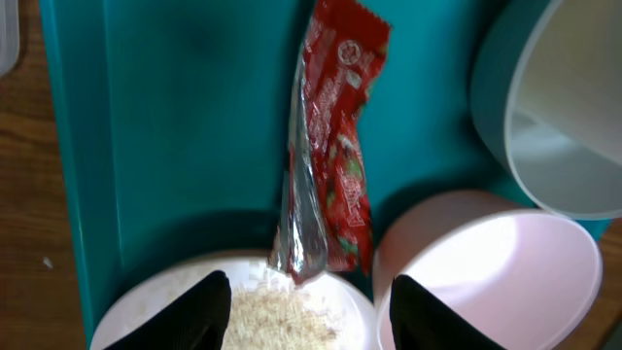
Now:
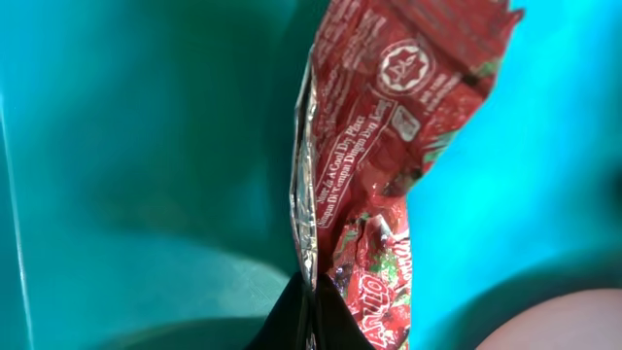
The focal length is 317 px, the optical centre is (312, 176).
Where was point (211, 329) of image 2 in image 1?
[228, 215]
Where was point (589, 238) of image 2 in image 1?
[452, 157]
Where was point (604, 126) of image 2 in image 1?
[449, 89]
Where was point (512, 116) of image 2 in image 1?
[395, 83]
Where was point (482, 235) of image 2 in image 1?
[386, 155]
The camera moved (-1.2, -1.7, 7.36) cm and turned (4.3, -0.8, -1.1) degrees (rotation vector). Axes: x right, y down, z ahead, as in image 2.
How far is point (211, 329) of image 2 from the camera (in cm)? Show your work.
In image 1: (228, 215)
Lens distortion: small
With the camera's turn undone = (228, 215) rotated by (-4.3, 0.8, 1.1) degrees = (231, 238)
Disparity in y = 238 − 329 = -91 px
Pixels from centre = 238 − 176 = 62 px
Depth = (focal length × move down − pixels from centre × move ahead) ÷ disparity = (317 × (-1.7) − 62 × 7.36) ÷ (-91) = (-538.9 − 456.32) ÷ (-91) = -995.22 ÷ (-91) = 10.9 cm
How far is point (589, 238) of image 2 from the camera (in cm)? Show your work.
In image 1: (452, 157)
Lens distortion: small
With the camera's turn undone = (452, 157) rotated by (-4.3, 0.8, 1.1) degrees = (457, 184)
Disparity in x = 457 − 589 = -132 px
Pixels from centre = 457 − 312 = 145 px
Depth = (focal length × move right − pixels from centre × move ahead) ÷ disparity = (317 × (-1.2) − 145 × 7.36) ÷ (-132) = (-380.4 − 1067.2) ÷ (-132) = -1447.6 ÷ (-132) = 11.0 cm
